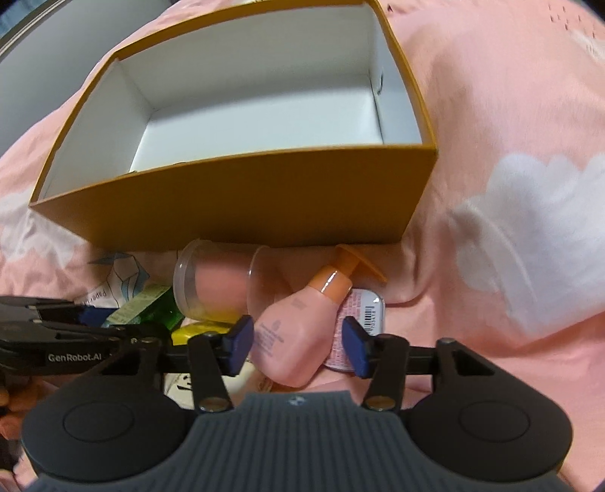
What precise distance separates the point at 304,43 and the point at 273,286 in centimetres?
25.5

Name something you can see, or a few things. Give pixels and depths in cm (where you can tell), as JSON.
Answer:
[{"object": "flat barcode-labelled pack", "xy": [363, 314]}, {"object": "pink pump bottle", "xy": [295, 333], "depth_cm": 16.7}, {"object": "pink bedspread", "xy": [492, 114], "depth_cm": 12.6}]

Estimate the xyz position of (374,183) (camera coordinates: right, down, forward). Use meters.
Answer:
(0.039, -0.037, 0.139)

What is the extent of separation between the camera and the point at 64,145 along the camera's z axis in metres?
0.19

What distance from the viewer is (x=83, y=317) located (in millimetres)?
186

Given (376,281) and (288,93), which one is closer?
(376,281)

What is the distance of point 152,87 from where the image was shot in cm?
28.7

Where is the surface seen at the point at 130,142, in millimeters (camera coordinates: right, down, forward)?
(-208, -141, 291)

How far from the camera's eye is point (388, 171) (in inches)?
5.05

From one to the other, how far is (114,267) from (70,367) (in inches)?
6.60

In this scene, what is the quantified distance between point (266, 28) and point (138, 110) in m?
0.20

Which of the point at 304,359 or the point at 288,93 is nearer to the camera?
the point at 304,359

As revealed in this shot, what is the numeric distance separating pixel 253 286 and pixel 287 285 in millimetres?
43

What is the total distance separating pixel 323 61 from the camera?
0.879 feet

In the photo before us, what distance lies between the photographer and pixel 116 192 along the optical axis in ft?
0.47

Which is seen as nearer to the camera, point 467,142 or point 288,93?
point 467,142

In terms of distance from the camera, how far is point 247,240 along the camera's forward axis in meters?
0.22

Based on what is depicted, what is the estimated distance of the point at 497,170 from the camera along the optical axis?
12.3cm
